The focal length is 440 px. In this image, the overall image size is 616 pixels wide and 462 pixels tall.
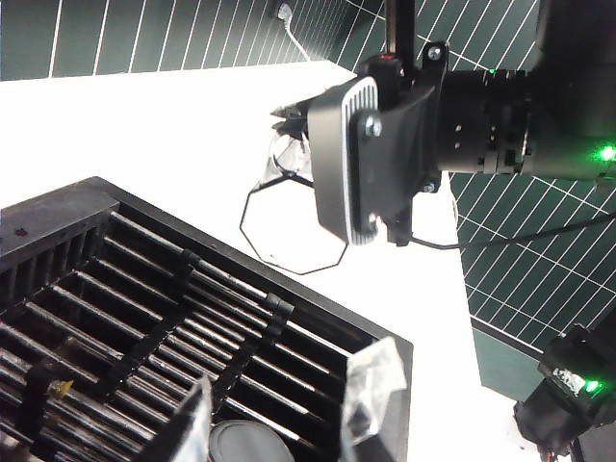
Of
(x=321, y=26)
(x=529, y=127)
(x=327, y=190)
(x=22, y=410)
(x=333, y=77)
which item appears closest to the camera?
(x=327, y=190)

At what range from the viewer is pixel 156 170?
56.7 cm

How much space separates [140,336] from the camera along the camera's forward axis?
419mm

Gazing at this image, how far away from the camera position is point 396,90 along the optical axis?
23.1 cm

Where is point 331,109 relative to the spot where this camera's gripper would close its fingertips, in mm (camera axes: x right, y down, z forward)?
(15, -87, 80)

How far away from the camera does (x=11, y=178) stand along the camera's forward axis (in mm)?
429

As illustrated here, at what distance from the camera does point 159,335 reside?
0.427 m

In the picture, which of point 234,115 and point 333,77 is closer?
point 234,115

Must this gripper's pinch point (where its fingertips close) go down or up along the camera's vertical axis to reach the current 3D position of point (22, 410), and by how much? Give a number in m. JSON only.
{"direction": "down", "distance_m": 0.081}

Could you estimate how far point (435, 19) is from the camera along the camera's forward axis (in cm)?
180.9

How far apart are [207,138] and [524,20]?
1578 mm

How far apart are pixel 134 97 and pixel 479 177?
166.5cm

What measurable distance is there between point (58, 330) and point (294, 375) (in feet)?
0.736

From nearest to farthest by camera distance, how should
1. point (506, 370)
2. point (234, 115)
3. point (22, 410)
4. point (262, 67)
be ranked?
point (22, 410), point (234, 115), point (262, 67), point (506, 370)

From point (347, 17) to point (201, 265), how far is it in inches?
68.37

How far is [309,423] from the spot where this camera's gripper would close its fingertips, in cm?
34.9

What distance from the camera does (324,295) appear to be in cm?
49.9

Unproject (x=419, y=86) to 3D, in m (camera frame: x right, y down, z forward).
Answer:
(0.054, -0.077, 0.232)

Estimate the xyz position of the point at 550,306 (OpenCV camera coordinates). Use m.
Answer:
(1.157, 0.369, 2.177)

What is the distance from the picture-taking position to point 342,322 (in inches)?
18.05

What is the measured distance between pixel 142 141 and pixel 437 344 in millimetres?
481

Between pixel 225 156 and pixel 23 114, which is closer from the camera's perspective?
pixel 23 114

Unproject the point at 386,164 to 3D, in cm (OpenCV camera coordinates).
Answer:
(3.2, -3.1, 19.9)

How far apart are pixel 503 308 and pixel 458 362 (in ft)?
6.306

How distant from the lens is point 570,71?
209mm

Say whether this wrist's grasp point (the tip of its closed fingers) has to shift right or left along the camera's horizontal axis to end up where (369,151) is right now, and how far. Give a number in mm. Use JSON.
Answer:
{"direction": "right", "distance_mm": 32}

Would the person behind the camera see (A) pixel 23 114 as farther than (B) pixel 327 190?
Yes
